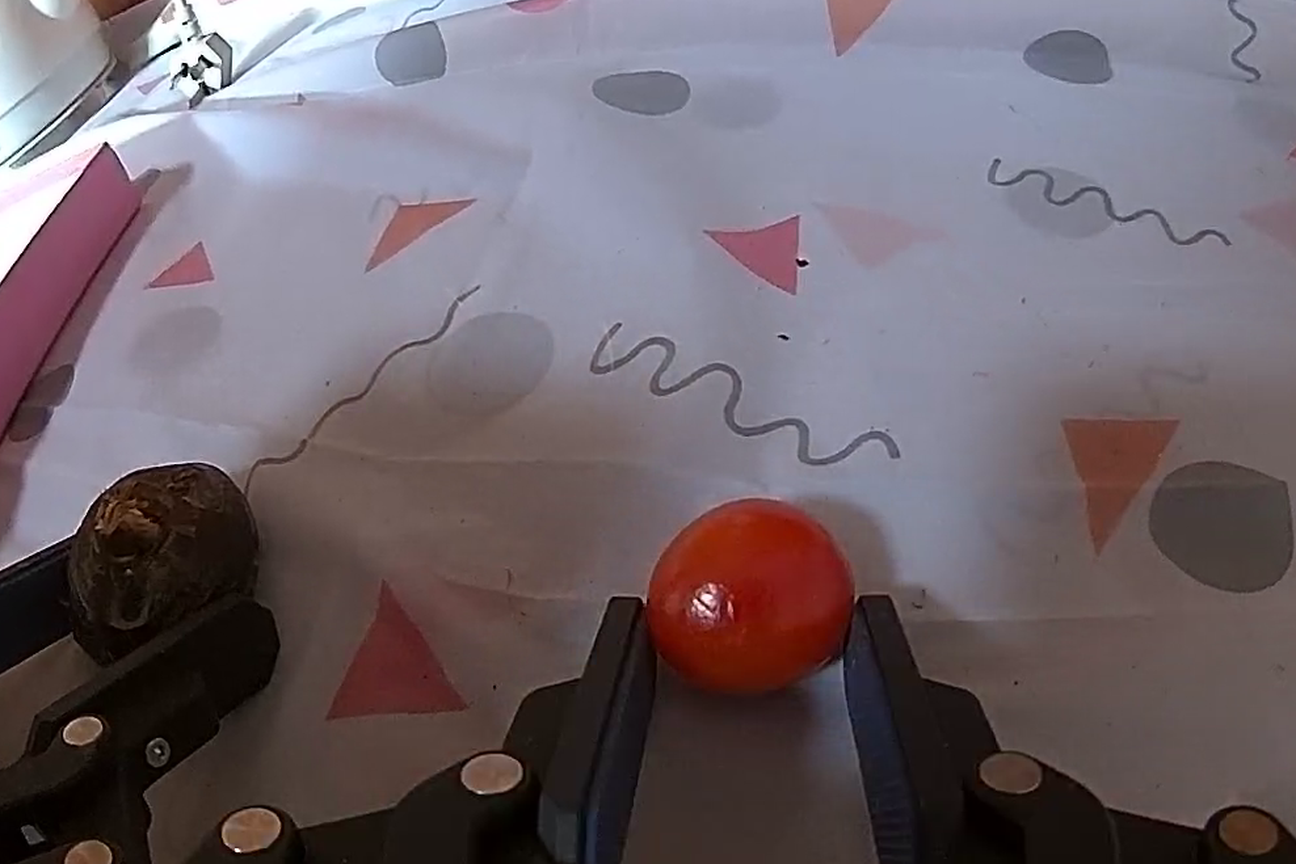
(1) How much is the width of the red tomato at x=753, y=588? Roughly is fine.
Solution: Close to 29 millimeters.
